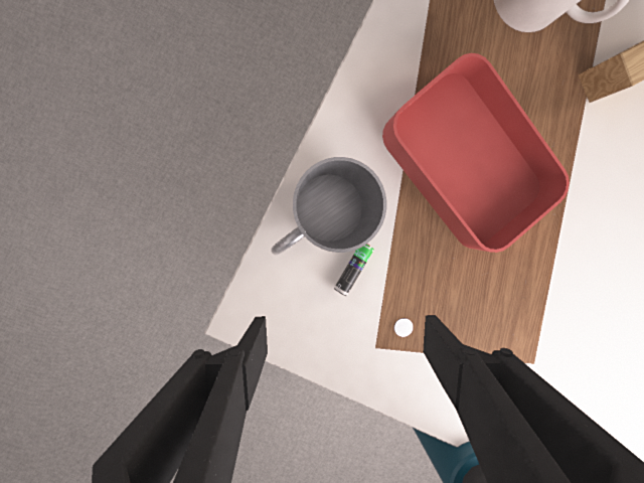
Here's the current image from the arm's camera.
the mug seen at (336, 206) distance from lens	35 cm
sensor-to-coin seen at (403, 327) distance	37 cm
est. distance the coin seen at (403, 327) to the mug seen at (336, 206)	17 cm
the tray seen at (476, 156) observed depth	36 cm
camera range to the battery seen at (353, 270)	34 cm
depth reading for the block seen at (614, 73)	33 cm
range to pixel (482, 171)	36 cm
